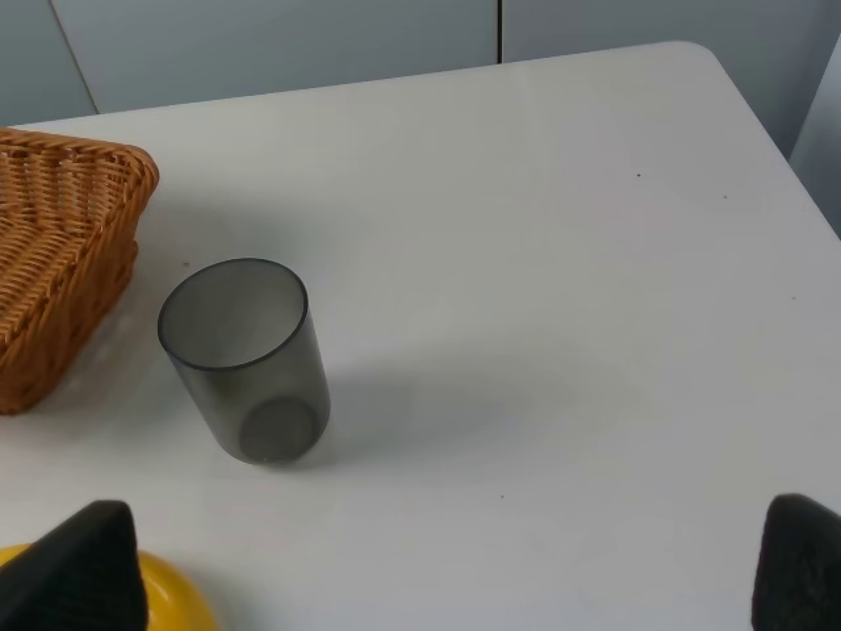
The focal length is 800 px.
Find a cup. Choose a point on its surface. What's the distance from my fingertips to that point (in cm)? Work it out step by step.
Where the fingertips would meet: pixel (440, 516), depth ≈ 12.0 cm
Cup: pixel (234, 325), depth ≈ 39.6 cm
Ahead = object depth − fingertip depth = 39.6 − 12.0 = 27.6 cm
Right of the fingertips ≈ -9.6 cm
Down from the fingertips ≈ -2.6 cm
Total distance = √(ahead² + right² + down²) = √(27.6² + (-9.6)² + (-2.6)²) = 29.3 cm
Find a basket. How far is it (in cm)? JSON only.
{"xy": [74, 193], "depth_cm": 50.4}
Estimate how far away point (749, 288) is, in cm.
48.7
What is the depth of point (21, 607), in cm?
8.9
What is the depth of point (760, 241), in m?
0.513
